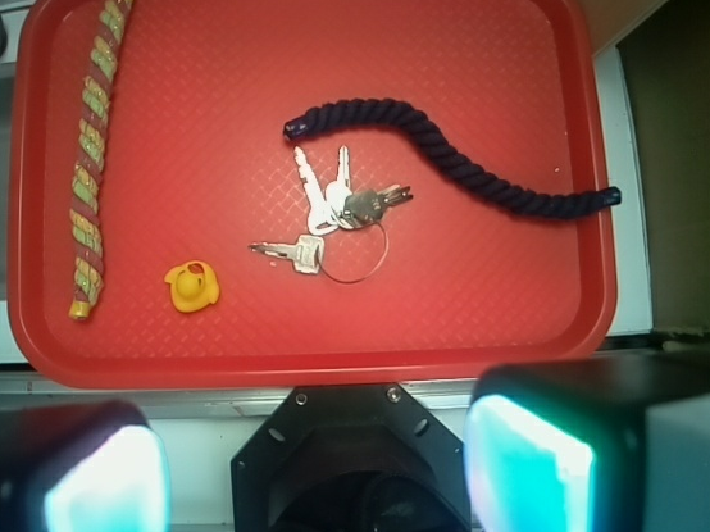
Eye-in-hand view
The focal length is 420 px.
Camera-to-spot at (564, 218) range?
29.1 centimeters
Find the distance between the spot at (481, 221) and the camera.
30.0 centimeters
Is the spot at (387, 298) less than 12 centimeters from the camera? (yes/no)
no
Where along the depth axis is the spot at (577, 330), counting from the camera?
29.5 centimeters
